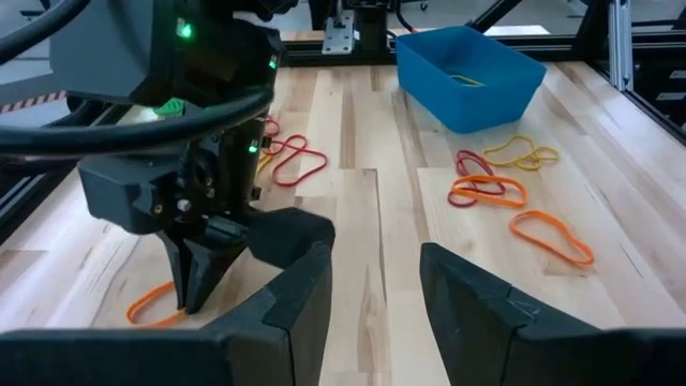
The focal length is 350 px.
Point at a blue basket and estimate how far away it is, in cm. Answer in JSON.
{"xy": [451, 60], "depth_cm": 55.3}
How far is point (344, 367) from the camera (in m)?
0.236
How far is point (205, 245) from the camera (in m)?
0.235
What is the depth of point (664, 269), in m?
0.283
